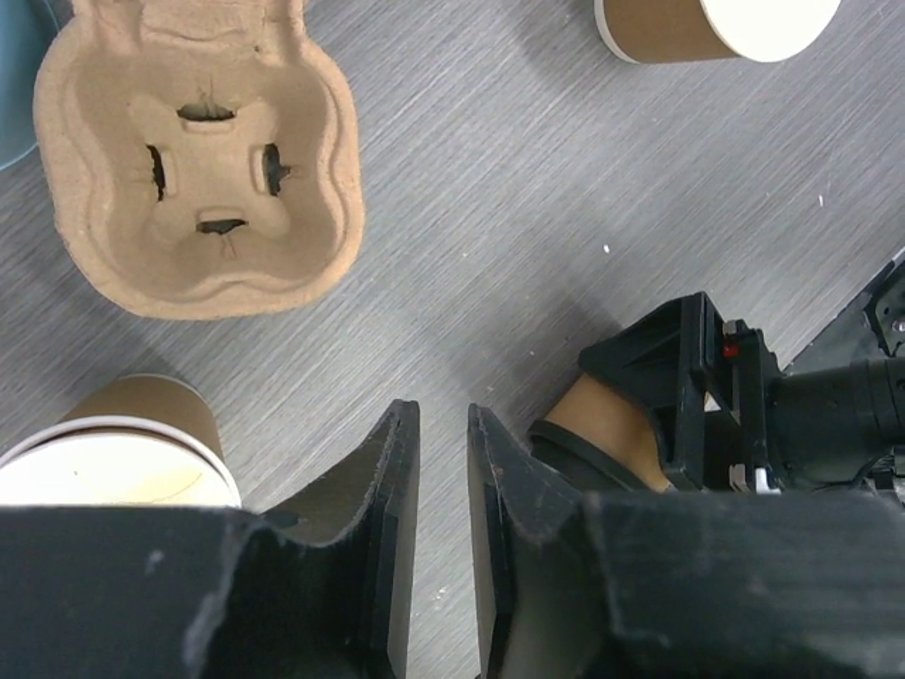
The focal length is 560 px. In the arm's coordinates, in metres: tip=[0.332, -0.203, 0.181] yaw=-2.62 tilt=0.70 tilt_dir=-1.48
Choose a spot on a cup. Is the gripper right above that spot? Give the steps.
Cup: at (645, 31)
Spot straight below the gripper: (342, 305)
Error right in the image ≈ 0.149 m
Error up in the image ≈ 0.136 m
Image right, in the arm's axes = (cos(yaw), sin(yaw)) = (cos(-2.62), sin(-2.62)) = (-0.867, -0.498)
Image up, in the arm's axes = (-sin(yaw), cos(yaw)) = (0.498, -0.867)
Move = error right × image right + error up × image up = 0.149 × (-0.867, -0.498) + 0.136 × (0.498, -0.867) = (-0.061, -0.192) m
New position = tip + move = (0.332, -0.203) + (-0.061, -0.192) = (0.271, -0.395) m
Distance to move = √((-0.061)² + (-0.192)²) = 0.201 m
Lined up (within 0.02 m)? 0.201 ≥ 0.02, so no
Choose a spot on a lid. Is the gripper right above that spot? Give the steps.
Lid: at (761, 28)
Spot straight below the gripper: (342, 305)
Error right in the image ≈ 0.171 m
Error up in the image ≈ 0.128 m
Image right, in the arm's axes = (cos(yaw), sin(yaw)) = (cos(-2.62), sin(-2.62)) = (-0.867, -0.498)
Image up, in the arm's axes = (-sin(yaw), cos(yaw)) = (0.498, -0.867)
Move = error right × image right + error up × image up = 0.171 × (-0.867, -0.498) + 0.128 × (0.498, -0.867) = (-0.085, -0.196) m
New position = tip + move = (0.332, -0.203) + (-0.085, -0.196) = (0.247, -0.399) m
Distance to move = √((-0.085)² + (-0.196)²) = 0.214 m
Lined up (within 0.02 m)? 0.214 ≥ 0.02, so no
